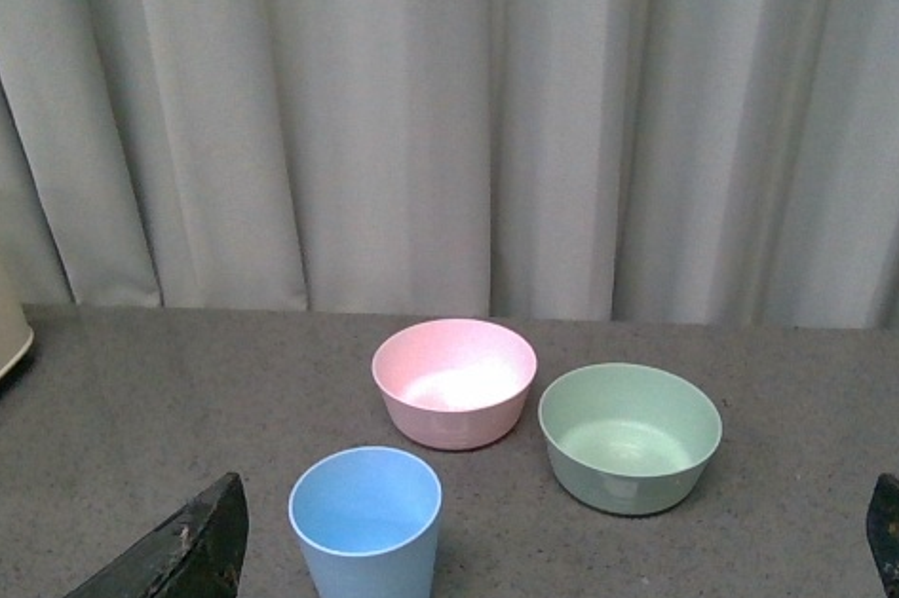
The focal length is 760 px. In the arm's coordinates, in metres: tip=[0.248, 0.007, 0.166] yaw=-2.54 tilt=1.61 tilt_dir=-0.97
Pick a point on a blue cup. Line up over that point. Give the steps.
Blue cup: pixel (367, 504)
Where the gripper would land: below the picture
Offset right in the picture ~ -0.079 m
Offset up in the picture ~ 0.252 m
Picture right, in the arm's axes = (cos(yaw), sin(yaw)) = (cos(-2.54), sin(-2.54)) = (-0.824, -0.566)
Picture up, in the arm's axes = (-sin(yaw), cos(yaw)) = (0.566, -0.824)
Move = offset right * picture right + offset up * picture up = -0.079 * (-0.824, -0.566) + 0.252 * (0.566, -0.824) = (0.208, -0.163) m
New position = tip + move = (0.248, 0.007) + (0.208, -0.163) = (0.456, -0.156) m
Distance to move = sqrt(0.208**2 + (-0.163)**2) = 0.264 m
Lined up to begin with (within 0.02 m)? 0.264 >= 0.02, so no
